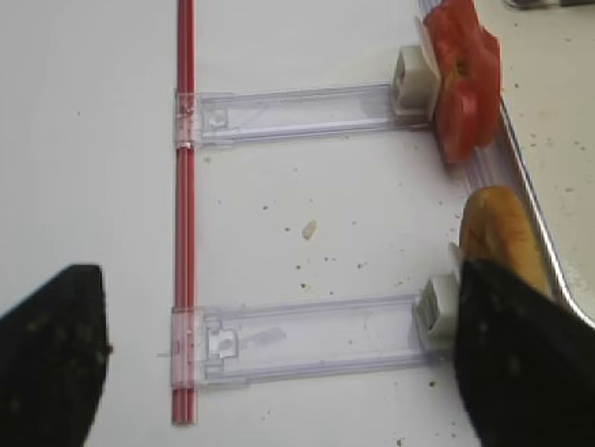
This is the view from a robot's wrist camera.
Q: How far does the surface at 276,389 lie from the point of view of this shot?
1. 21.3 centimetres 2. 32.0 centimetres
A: 2
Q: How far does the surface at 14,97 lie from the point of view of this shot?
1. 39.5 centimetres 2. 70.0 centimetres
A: 1
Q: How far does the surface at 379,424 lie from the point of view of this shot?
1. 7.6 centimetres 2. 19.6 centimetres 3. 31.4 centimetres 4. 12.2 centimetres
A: 3
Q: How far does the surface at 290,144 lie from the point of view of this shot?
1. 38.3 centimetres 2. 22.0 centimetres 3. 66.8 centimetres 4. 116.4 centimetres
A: 1
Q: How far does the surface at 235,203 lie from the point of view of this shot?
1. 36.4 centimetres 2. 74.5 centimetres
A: 1
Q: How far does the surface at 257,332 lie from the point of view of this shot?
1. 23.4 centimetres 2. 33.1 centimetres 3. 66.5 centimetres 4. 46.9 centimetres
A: 2
